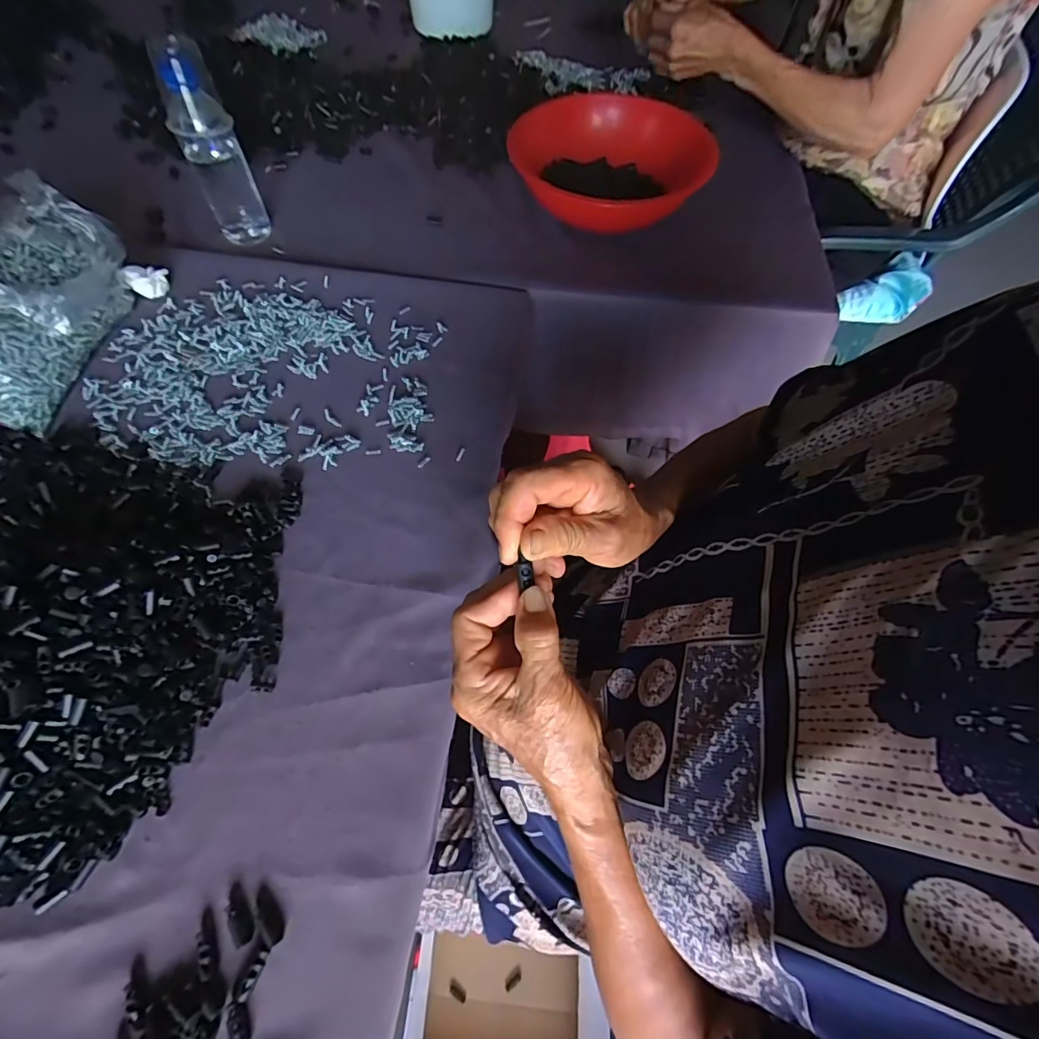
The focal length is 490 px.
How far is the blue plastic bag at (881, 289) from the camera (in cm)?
78.2
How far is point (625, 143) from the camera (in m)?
0.568
